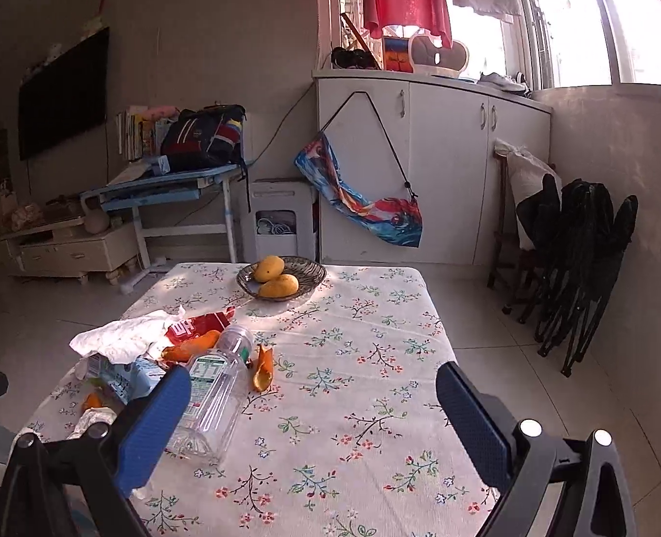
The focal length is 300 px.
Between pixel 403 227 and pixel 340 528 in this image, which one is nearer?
pixel 340 528

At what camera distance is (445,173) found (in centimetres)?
124.5

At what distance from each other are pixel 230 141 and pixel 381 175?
0.660 meters

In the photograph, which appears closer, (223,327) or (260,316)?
(223,327)

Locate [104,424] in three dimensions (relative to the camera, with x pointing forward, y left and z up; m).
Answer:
(0.058, 0.064, -0.044)

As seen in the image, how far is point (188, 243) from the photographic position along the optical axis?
161.5 cm

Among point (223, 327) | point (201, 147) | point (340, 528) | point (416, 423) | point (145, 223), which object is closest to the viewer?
point (340, 528)

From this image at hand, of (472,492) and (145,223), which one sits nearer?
(472,492)

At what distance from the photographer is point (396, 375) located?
1.006 ft

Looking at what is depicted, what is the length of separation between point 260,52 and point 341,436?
165.5cm

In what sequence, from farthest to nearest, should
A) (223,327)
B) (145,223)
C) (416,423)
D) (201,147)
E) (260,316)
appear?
(145,223) → (201,147) → (260,316) → (223,327) → (416,423)

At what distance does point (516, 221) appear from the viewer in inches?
46.66

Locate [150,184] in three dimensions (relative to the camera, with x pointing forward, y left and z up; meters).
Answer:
(1.074, 0.756, 0.368)

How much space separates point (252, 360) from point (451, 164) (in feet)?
4.116

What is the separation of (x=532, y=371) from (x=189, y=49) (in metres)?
2.189

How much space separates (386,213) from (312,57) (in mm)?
889

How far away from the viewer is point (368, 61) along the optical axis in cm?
127.7

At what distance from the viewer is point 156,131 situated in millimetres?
1287

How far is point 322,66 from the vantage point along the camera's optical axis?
1.295 metres

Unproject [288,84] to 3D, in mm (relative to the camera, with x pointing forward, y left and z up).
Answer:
(1301, 198, 938)

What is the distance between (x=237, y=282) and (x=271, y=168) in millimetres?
1130

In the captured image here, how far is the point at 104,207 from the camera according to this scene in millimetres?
1112

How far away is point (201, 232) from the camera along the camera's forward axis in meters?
1.449
